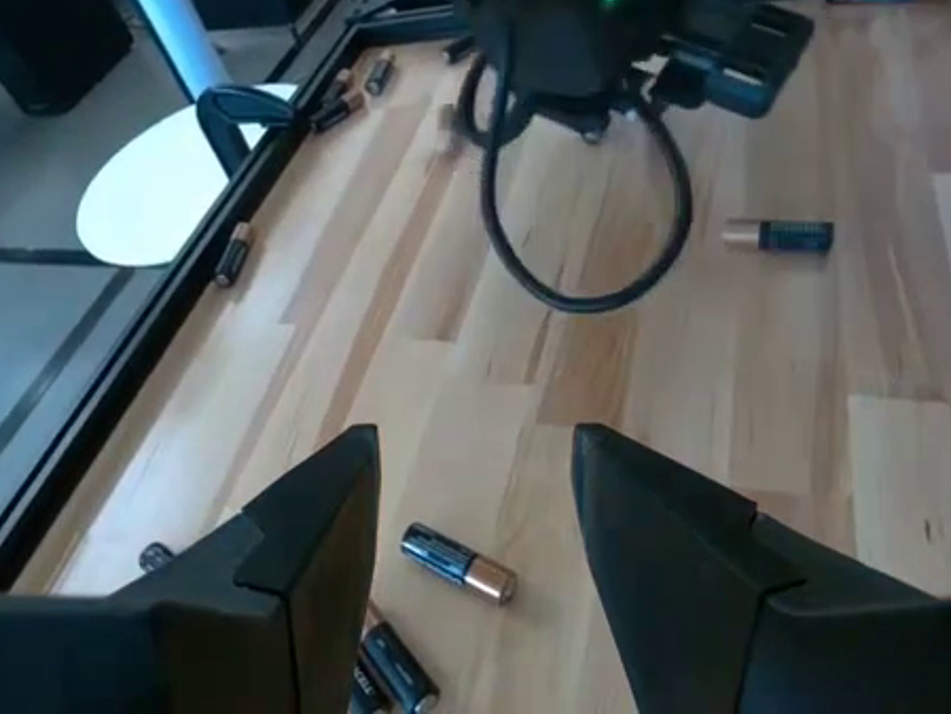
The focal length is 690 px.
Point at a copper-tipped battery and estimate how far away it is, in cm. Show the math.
Position in the image: (445, 556)
Endpoints: (403, 536), (513, 592)
Size in pixels = √((513 − 403)² + (592 − 536)²) = 123 px
True size ≈ 5.0 cm
Depth = focal length × true size / size in pixels = 690 × 5.0 / 123 = 28.0 cm
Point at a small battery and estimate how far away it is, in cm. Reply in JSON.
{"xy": [238, 248], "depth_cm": 45.5}
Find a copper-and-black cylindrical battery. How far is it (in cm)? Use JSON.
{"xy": [407, 681], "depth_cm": 24.6}
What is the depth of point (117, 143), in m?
2.750
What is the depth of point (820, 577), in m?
0.061
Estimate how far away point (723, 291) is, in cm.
33.4
